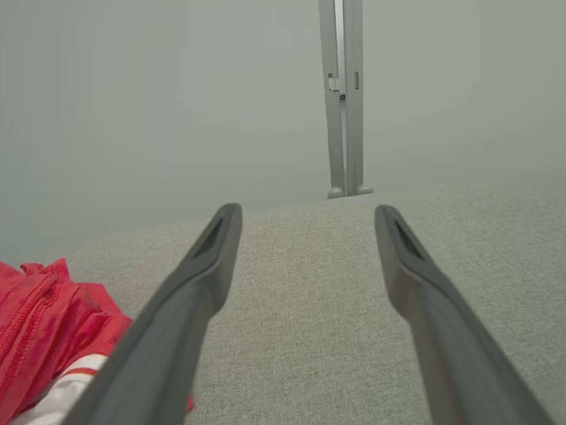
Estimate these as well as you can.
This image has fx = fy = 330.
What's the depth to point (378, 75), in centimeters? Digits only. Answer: 68.6
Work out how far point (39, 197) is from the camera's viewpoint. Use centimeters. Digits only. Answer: 76.0
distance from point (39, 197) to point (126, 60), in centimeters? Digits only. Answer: 37.7
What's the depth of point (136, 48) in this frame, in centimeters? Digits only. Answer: 63.3
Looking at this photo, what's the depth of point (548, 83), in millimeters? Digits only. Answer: 714
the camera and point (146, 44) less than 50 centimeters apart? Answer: nope
